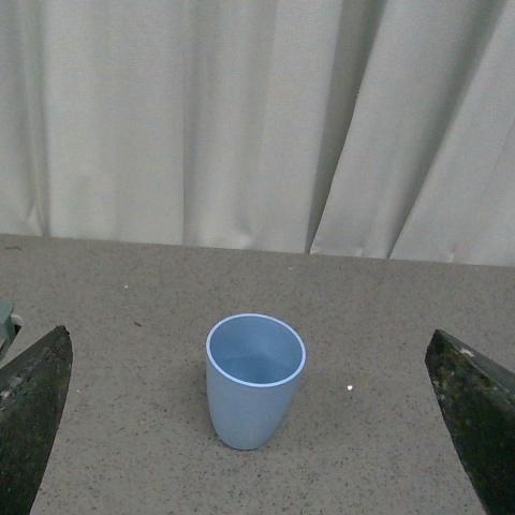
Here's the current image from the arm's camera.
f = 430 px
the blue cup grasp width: 3 inches
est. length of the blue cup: 5 inches
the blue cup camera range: 15 inches
